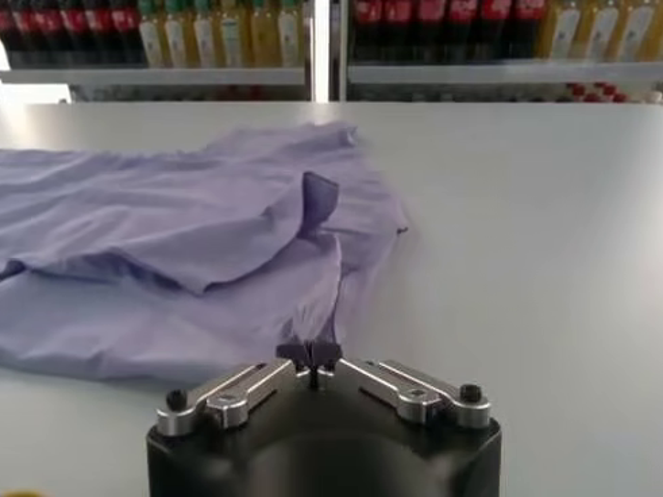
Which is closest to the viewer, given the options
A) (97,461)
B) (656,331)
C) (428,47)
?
(97,461)

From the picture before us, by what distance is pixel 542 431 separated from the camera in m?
0.240

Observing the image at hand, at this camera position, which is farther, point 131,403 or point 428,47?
point 428,47

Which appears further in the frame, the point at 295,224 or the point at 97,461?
the point at 295,224

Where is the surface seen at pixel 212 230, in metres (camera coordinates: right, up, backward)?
(-0.089, 0.014, -0.327)

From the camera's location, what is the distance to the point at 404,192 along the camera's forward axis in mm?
440

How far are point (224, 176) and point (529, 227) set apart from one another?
0.292 m

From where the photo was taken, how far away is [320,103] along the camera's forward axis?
0.645 m

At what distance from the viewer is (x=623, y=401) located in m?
0.256

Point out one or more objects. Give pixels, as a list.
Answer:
- shirt (104, 238)

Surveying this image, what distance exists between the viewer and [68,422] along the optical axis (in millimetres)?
235

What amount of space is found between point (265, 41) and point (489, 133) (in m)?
0.757

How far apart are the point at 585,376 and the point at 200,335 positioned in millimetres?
228

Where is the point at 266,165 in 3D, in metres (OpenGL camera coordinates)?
(-0.070, 0.089, -0.476)

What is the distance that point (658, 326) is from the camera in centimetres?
30.2

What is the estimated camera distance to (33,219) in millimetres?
388

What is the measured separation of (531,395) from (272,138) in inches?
15.26

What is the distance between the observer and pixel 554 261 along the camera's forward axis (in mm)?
357
